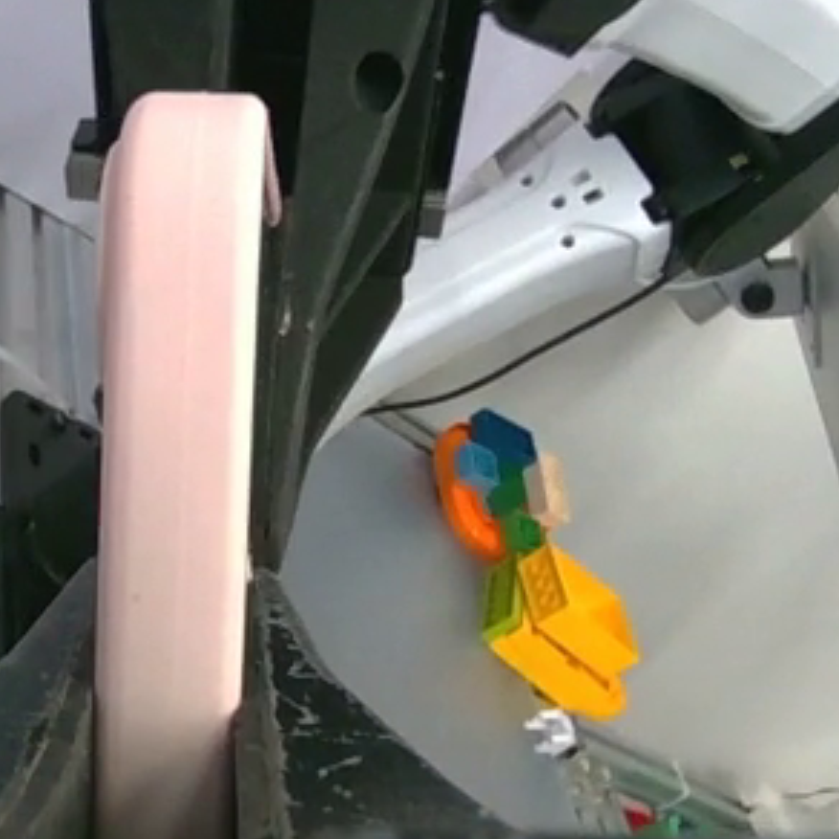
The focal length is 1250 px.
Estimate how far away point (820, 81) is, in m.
0.460
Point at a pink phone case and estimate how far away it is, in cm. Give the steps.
Pixel: (193, 153)
Edge pixels: (100, 507), (247, 512)
Size in pixels = sqrt((247 - 100)**2 + (512 - 507)**2) = 147 px
Actual size ~ 1.2 cm
Distance from the camera = focal length * actual size / size in pixels = 1250 * 1.2 / 147 = 10.2 cm
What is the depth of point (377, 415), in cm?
104.2
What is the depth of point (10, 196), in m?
0.813
